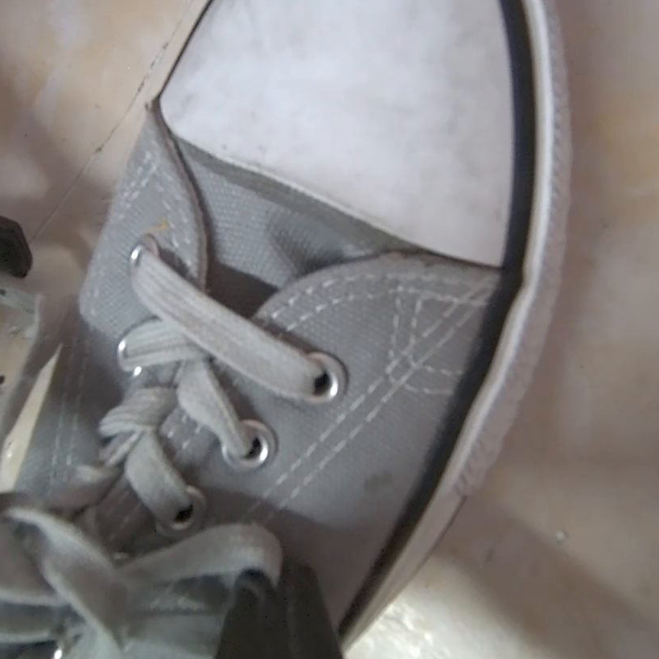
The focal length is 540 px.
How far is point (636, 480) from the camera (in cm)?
10.4
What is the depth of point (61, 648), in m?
0.09
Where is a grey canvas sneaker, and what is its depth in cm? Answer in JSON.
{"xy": [300, 341], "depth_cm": 9.0}
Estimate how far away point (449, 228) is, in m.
0.09
